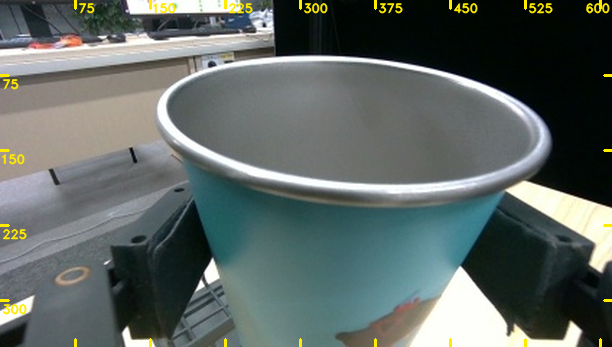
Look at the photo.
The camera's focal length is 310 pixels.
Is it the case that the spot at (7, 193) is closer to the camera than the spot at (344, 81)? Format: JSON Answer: {"estimate": false}
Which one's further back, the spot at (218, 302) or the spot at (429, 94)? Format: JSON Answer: {"estimate": "spot at (218, 302)"}
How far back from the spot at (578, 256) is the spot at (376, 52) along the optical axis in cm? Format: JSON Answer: {"estimate_cm": 103.5}
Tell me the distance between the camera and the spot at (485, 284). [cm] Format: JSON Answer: {"estimate_cm": 8.3}
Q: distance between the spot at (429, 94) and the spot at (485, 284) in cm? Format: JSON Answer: {"estimate_cm": 5.7}
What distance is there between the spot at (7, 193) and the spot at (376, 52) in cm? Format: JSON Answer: {"estimate_cm": 204.8}
